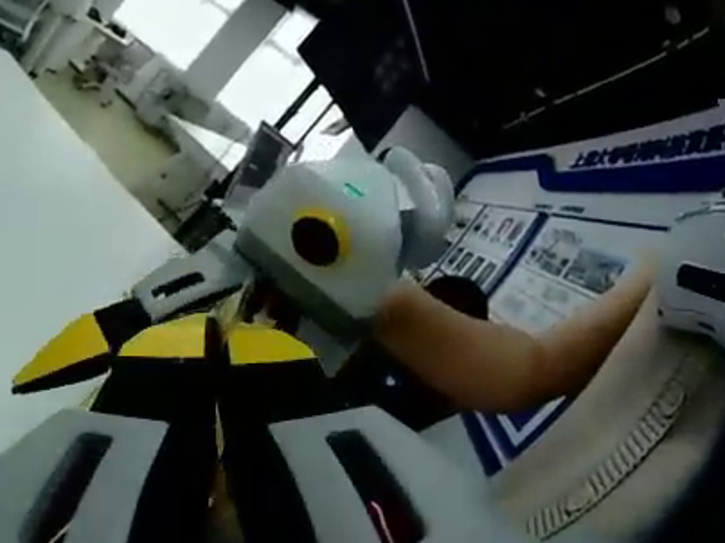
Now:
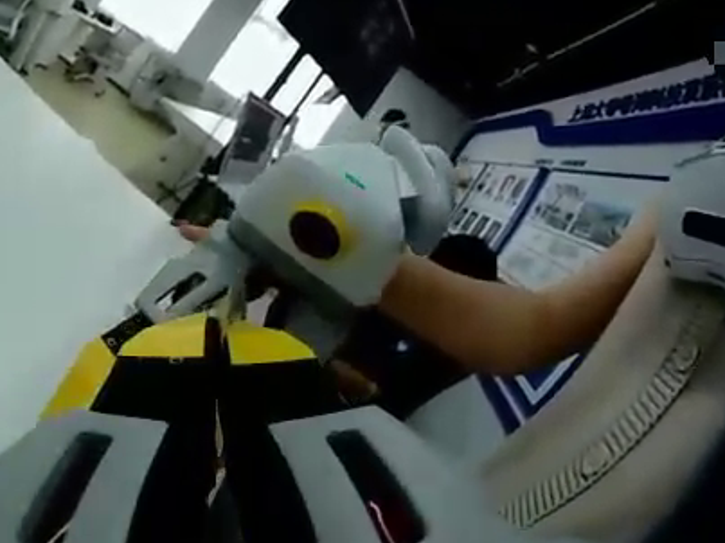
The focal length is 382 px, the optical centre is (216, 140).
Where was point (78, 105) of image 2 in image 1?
[84, 113]
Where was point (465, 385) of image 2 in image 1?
[449, 424]
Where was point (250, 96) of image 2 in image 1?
[262, 124]
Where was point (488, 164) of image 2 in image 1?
[487, 205]
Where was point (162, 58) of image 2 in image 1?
[172, 75]
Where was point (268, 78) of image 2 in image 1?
[280, 107]
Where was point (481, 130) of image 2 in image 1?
[483, 170]
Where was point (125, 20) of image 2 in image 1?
[137, 33]
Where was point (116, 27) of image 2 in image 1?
[128, 39]
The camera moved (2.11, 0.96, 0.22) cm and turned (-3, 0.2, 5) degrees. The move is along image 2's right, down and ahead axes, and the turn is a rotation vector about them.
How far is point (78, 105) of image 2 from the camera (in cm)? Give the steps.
Same point in image 1: (84, 113)
Lens distortion: too large to triangulate
Estimated depth ≈ 383.8 cm
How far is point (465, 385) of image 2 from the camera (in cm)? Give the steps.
Same point in image 1: (449, 424)
Lens distortion: too large to triangulate
Estimated depth ≈ 135.4 cm
